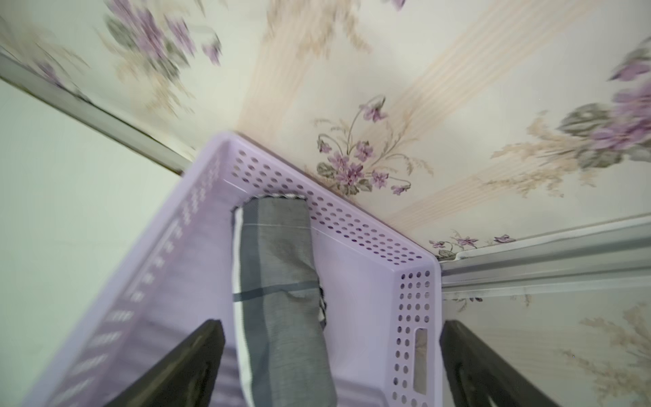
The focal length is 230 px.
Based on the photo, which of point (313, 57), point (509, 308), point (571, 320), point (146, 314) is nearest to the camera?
point (313, 57)

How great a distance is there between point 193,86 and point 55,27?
0.132 metres

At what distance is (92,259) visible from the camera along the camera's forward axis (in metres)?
0.214

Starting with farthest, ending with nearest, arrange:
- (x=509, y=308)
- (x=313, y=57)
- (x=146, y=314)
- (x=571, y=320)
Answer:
(x=509, y=308) > (x=571, y=320) > (x=146, y=314) > (x=313, y=57)

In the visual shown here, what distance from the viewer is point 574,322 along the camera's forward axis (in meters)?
0.238

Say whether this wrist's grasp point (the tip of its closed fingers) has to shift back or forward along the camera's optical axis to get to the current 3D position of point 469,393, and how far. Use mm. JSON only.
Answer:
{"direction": "back", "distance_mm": 19}

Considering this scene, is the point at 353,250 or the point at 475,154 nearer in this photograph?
the point at 475,154

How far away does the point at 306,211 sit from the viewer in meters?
0.286

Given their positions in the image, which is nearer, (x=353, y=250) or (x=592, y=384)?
(x=592, y=384)

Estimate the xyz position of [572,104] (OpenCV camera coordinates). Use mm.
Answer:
(184, -69, 169)

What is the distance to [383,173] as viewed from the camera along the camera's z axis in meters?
0.265

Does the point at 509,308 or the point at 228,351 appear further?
the point at 509,308

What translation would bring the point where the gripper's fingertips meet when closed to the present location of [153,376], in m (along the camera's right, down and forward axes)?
(-0.052, -0.002, -0.027)

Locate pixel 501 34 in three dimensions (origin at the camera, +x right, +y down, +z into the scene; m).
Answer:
(0.117, -0.104, 0.150)

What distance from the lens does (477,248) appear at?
1.050 ft

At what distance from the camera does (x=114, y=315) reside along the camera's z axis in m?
0.160

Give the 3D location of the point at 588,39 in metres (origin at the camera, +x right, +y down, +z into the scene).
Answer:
(0.163, -0.095, 0.141)

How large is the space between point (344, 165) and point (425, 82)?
0.379ft

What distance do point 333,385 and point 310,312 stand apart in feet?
0.208

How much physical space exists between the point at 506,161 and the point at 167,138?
38.6 centimetres

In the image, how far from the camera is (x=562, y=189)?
0.223 metres

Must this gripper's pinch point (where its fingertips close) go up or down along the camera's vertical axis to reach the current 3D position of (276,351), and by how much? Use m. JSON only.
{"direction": "down", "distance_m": 0.072}

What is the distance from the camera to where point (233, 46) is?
0.194 m

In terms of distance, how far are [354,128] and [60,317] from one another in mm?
300

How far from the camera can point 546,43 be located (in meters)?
0.148

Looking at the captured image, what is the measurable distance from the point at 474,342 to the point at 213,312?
0.789 ft

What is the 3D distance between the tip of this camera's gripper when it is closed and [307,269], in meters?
0.158
